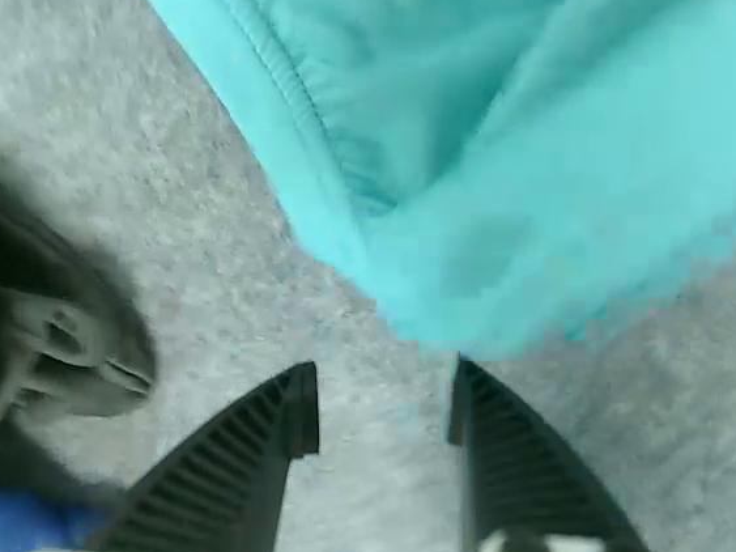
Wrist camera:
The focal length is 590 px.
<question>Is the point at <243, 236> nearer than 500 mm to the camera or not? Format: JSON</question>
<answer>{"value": true}</answer>
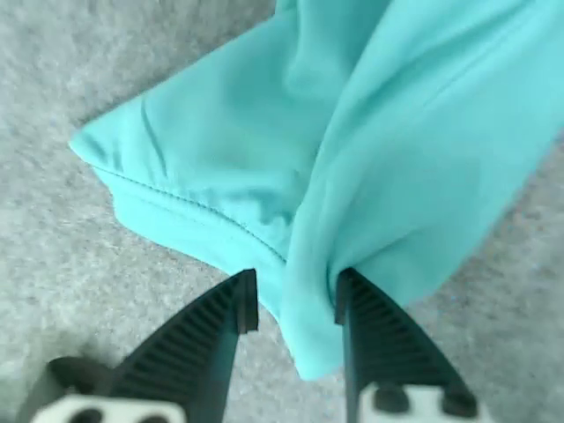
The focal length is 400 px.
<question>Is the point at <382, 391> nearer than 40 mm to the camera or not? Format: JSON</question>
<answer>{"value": false}</answer>
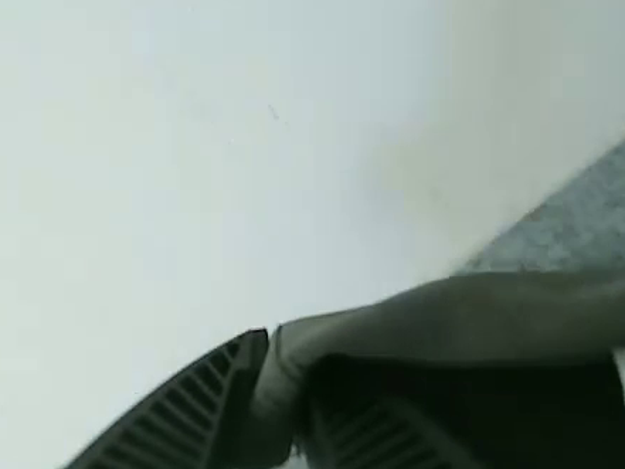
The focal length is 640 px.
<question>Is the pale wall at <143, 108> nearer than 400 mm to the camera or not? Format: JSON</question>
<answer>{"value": true}</answer>
